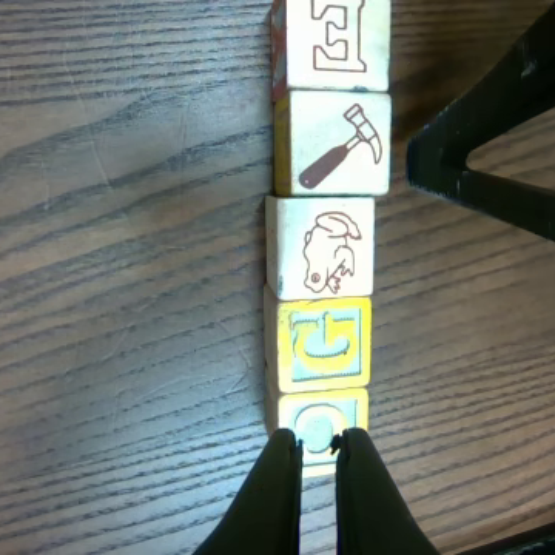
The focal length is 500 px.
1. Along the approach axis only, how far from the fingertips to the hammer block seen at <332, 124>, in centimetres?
Roughly 7.4 cm ahead of the tips.
